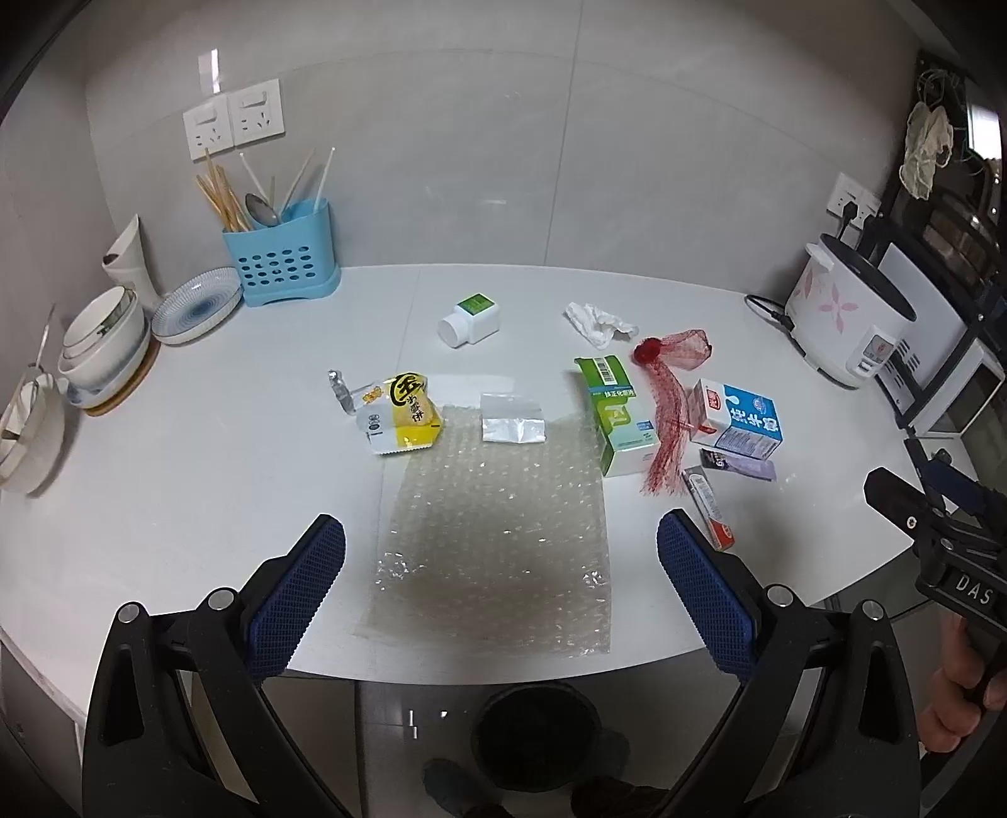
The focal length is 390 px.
<question>Estimate the true distance between the blue milk carton seen at (x=740, y=420) and the plate seen at (x=197, y=304).
A: 0.403 m
B: 0.803 m
C: 1.601 m</question>
<answer>B</answer>
<question>Estimate the true distance between the bubble wrap sheet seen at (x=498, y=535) and the yellow snack packet seen at (x=406, y=412).
A: 0.066 m
B: 0.097 m
C: 0.210 m
D: 0.142 m</question>
<answer>D</answer>
<question>Estimate the true distance between the crumpled tissue seen at (x=596, y=319) and the green box seen at (x=615, y=415).
A: 0.041 m
B: 0.188 m
C: 0.088 m
D: 0.401 m</question>
<answer>B</answer>
<question>Estimate the true distance between the white bottle seen at (x=472, y=319) and the blue utensil holder seen at (x=281, y=261).
A: 0.055 m
B: 0.096 m
C: 0.295 m
D: 0.169 m</question>
<answer>C</answer>
<question>What width must the gripper clear to close on the white bottle?
A: 0.080 m
B: 0.052 m</question>
<answer>B</answer>
<question>How long do you think the white bottle is?
A: 0.046 m
B: 0.078 m</question>
<answer>B</answer>
